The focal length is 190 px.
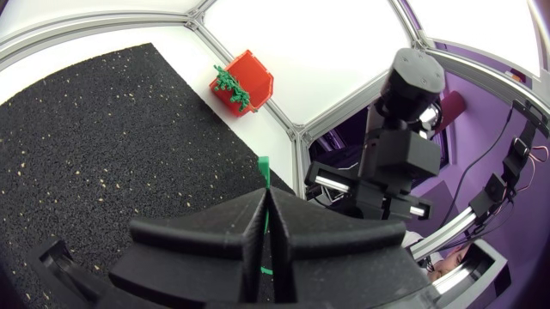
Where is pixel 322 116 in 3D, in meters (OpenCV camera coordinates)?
(0.246, -0.106, 0.833)

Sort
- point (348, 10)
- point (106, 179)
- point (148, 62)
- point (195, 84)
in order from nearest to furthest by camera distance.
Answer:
1. point (106, 179)
2. point (148, 62)
3. point (195, 84)
4. point (348, 10)

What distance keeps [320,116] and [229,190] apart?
61.0cm

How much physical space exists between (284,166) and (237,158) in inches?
9.65

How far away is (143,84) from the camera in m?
0.304

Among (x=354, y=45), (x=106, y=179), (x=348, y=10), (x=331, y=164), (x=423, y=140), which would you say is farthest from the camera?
(x=331, y=164)

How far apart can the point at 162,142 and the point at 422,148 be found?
0.334m

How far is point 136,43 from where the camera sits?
34.8cm

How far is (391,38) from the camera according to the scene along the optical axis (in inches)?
24.97

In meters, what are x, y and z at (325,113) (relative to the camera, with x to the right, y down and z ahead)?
(0.258, -0.118, 0.832)

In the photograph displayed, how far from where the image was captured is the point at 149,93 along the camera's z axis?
308 millimetres

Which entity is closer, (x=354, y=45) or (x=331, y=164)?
(x=354, y=45)

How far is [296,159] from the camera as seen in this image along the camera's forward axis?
2.368 feet

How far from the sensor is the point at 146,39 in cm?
38.8

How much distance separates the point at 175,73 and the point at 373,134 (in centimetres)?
42.7

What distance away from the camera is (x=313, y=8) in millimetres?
623

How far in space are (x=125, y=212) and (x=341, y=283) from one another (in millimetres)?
241

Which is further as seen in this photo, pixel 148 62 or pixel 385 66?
pixel 385 66

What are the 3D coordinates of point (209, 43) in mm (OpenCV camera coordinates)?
(-234, -395, 699)

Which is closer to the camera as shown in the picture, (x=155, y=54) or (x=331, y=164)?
(x=155, y=54)

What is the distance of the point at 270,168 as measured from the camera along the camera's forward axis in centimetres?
53.0

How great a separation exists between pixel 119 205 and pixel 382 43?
965 mm

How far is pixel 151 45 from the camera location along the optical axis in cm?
37.6
